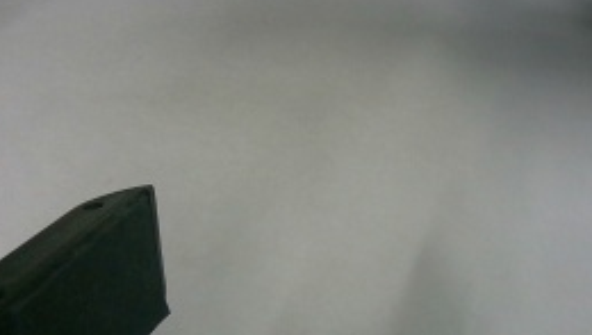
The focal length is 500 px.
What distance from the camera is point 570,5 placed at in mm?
277

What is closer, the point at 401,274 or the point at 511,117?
the point at 401,274

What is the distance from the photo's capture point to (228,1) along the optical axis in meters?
0.230

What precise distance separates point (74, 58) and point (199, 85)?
0.046m

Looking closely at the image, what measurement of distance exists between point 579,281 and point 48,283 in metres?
0.167

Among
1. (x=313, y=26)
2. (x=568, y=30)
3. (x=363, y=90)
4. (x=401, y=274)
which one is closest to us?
(x=401, y=274)

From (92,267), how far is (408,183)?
0.129 m

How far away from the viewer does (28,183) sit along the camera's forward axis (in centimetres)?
16.2

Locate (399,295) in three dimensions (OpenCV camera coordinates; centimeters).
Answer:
(3.3, 4.1, 15.3)

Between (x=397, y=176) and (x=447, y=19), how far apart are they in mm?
110

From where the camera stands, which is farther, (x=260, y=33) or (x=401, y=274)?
(x=260, y=33)

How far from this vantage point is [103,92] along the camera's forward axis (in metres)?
0.188

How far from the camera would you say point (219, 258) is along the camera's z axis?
0.506 ft

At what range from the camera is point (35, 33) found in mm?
201

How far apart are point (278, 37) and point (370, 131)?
61 mm

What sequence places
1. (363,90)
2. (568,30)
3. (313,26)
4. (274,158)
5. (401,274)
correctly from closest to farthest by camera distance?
(401,274), (274,158), (363,90), (313,26), (568,30)

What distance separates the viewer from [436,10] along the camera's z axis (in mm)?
251

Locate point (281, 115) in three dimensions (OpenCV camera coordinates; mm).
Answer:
(-5, -20, 193)

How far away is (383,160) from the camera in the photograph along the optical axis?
0.610ft

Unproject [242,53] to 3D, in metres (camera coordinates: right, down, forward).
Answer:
(-0.021, -0.047, 0.211)

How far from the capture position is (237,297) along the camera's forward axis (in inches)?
5.79

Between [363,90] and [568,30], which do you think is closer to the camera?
[363,90]

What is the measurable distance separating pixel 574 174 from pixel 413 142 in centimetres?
7.2
